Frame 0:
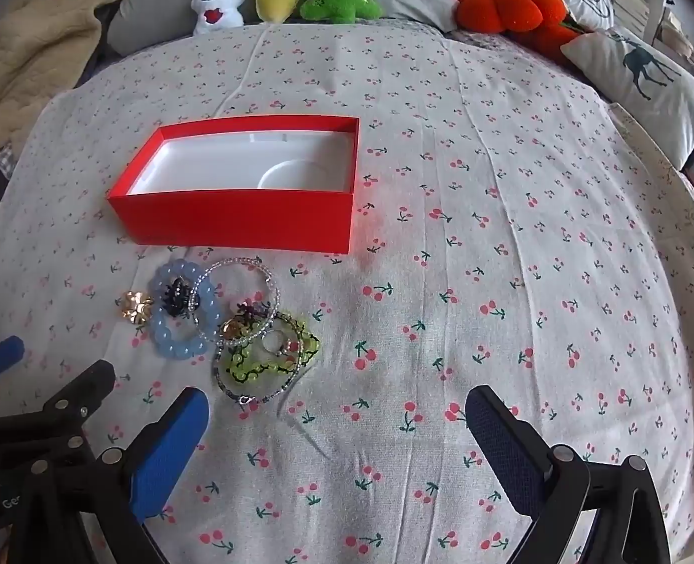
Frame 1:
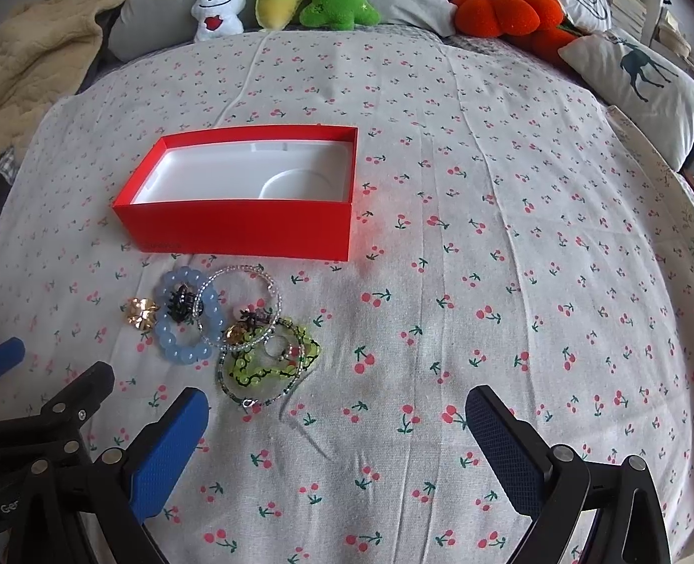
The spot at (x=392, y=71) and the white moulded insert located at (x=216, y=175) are 12 in apart.
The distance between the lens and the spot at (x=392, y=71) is 14 in.
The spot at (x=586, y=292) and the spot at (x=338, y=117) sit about 12 in from each other.
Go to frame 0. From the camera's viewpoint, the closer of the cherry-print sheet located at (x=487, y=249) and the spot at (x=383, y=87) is the cherry-print sheet located at (x=487, y=249).
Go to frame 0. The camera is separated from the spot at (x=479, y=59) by 15 in.
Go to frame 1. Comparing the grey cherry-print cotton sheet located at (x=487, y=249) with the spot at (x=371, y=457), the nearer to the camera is the spot at (x=371, y=457).
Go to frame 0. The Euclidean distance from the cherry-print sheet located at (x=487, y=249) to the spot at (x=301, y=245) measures 5 in.
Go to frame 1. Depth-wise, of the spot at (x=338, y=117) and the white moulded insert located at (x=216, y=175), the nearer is the white moulded insert located at (x=216, y=175).
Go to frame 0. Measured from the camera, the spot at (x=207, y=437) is 6 in away.
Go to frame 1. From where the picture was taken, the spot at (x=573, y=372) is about 7 in away.
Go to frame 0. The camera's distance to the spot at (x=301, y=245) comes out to 8 in.
